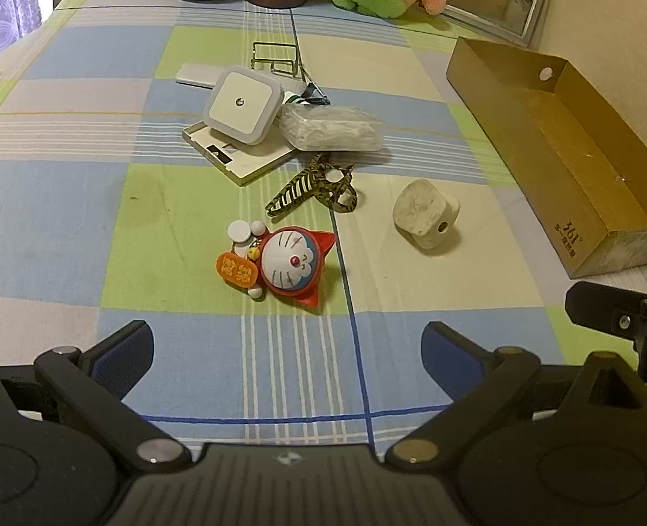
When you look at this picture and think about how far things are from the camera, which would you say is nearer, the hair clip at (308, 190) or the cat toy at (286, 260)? cat toy
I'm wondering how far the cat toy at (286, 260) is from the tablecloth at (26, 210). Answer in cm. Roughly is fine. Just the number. 23
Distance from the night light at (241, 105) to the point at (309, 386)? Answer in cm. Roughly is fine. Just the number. 25
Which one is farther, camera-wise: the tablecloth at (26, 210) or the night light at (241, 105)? night light
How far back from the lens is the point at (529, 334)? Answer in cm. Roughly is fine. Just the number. 32
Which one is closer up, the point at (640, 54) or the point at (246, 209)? point at (246, 209)
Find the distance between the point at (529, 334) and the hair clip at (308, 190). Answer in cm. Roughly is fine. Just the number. 22
